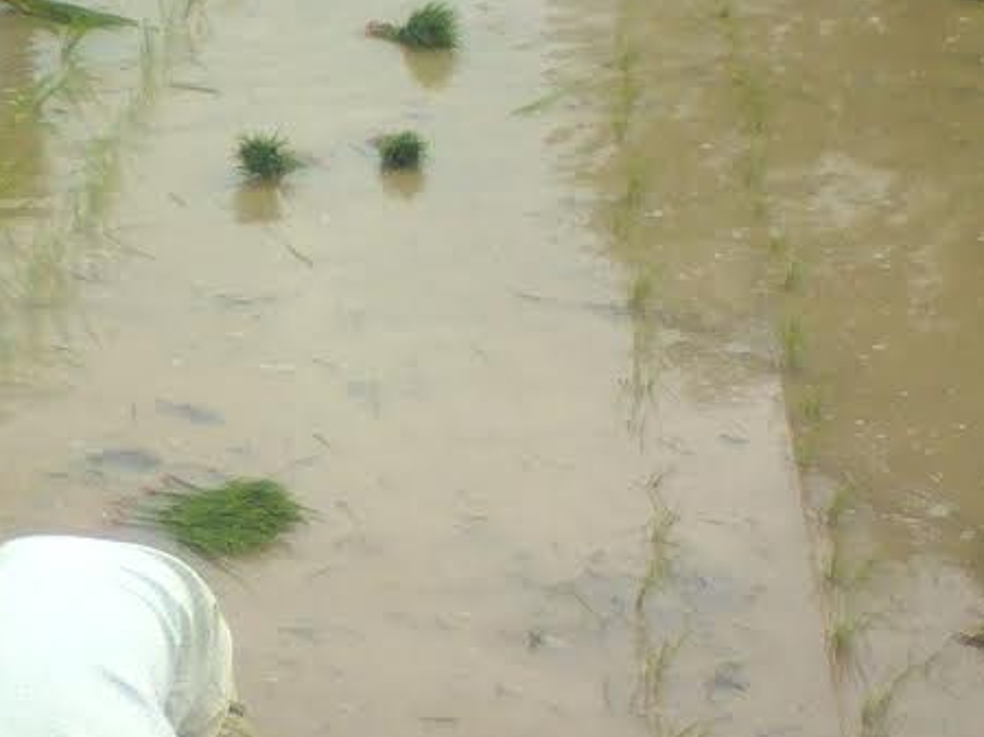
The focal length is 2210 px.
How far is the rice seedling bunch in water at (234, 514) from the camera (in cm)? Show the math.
Edge pixels: (152, 527), (301, 509)
True span ~ 25.6 cm
Span in the image = sqrt((301 - 152)**2 + (527 - 509)**2) = 150 px
Distance from the camera = focal length * true span / span in the image = 2210 * 25.6 / 150 = 377.2 cm
